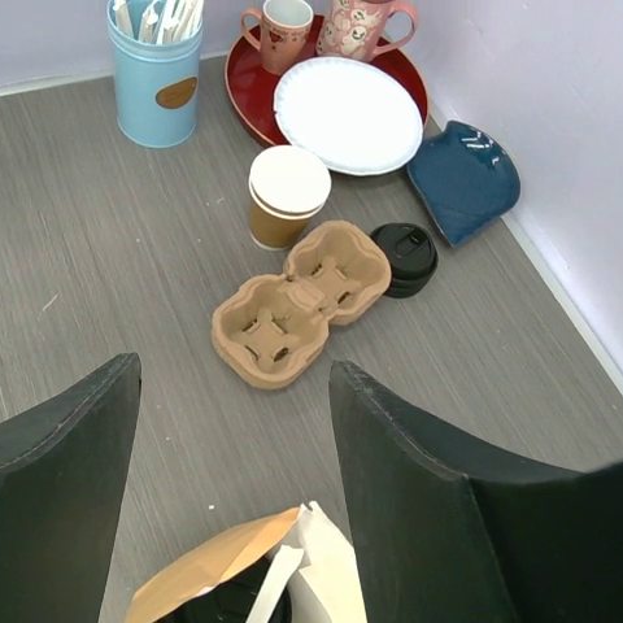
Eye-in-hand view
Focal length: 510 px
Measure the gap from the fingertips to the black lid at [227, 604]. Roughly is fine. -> 0.27m.
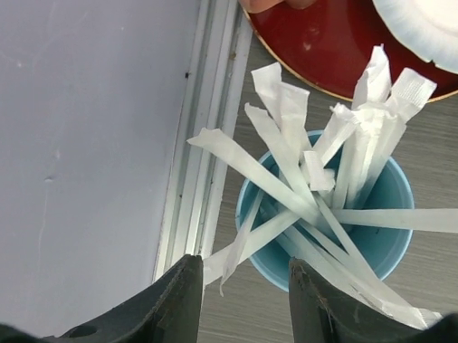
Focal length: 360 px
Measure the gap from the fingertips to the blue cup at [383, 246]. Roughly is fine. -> 0.12m.
